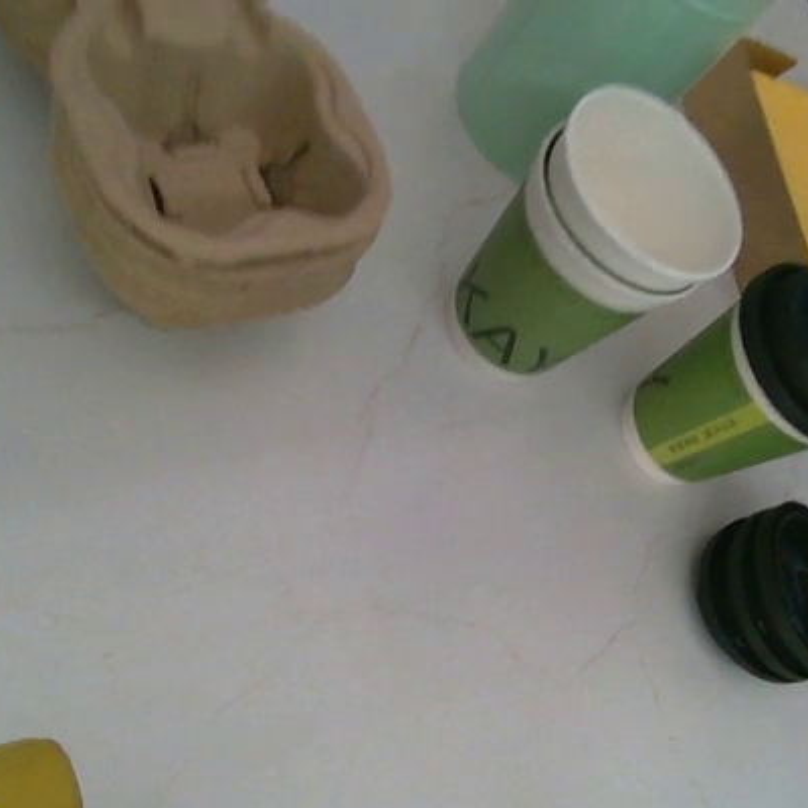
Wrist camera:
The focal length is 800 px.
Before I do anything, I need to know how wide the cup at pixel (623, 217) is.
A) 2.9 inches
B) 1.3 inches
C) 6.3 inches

A)

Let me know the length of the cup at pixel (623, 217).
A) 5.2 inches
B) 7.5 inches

A)

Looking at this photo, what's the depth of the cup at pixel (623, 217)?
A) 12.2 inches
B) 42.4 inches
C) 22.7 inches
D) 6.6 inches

A)

